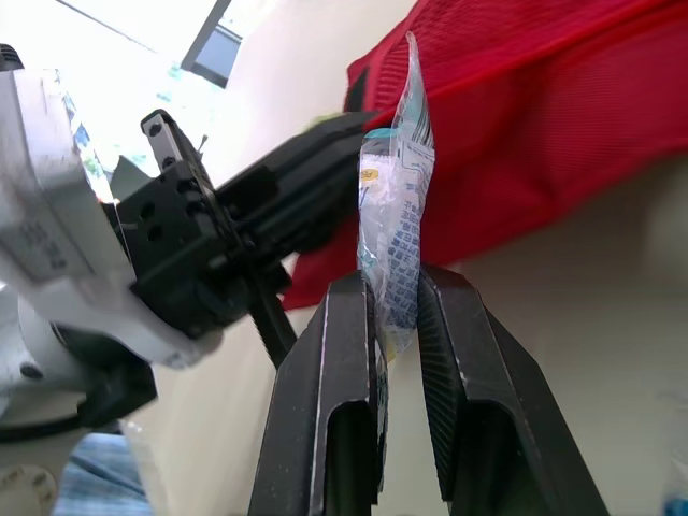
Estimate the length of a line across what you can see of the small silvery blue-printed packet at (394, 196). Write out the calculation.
Actual size: about 1.4 cm
Endpoints: (359, 193), (425, 199)
Size in the image = sqrt((425 - 359)^2 + (199 - 193)^2) = 66 px
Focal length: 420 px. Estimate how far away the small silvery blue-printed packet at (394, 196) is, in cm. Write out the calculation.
Depth = focal length * actual size / size in the image = 420 * 1.4 / 66 = 8.9 cm
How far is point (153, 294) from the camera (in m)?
0.132
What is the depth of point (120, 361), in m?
0.156
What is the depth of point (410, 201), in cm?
8.8
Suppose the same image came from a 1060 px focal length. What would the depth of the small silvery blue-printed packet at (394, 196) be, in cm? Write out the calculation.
Depth = focal length * actual size / size in the image = 1060 * 1.4 / 66 = 22.5 cm
